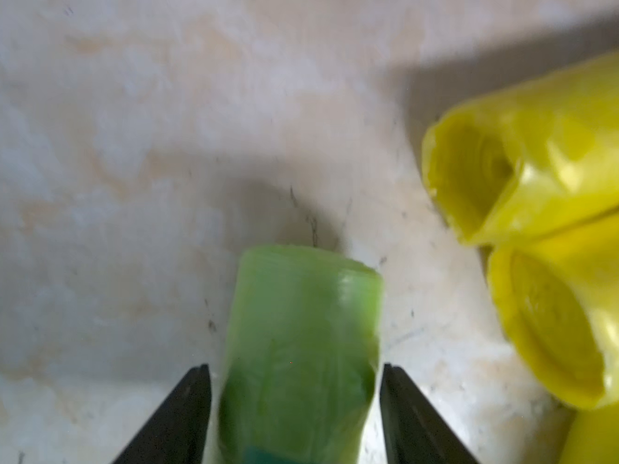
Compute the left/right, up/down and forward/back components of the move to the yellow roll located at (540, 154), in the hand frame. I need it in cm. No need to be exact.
7 right, 6 up, 2 forward
